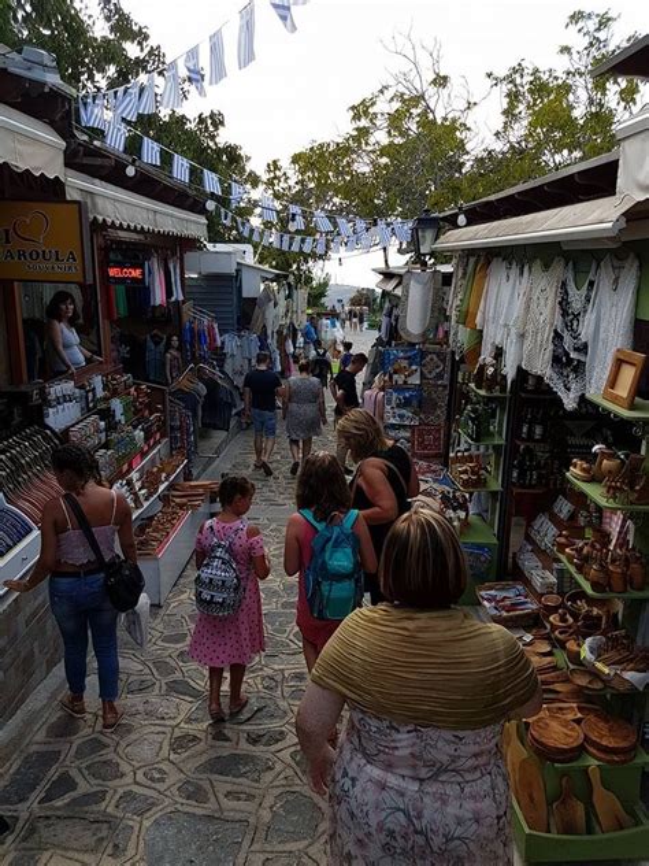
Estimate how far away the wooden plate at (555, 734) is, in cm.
383.8
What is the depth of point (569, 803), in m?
3.658
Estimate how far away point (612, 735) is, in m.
3.828
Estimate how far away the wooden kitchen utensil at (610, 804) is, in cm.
364.3
